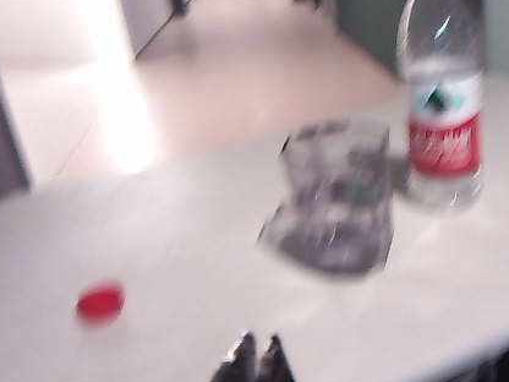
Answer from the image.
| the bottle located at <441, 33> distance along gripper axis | 14.2in |
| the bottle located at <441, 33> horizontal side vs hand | Right |
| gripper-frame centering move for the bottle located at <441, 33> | Right by 4.2in, then down by 2.6in |
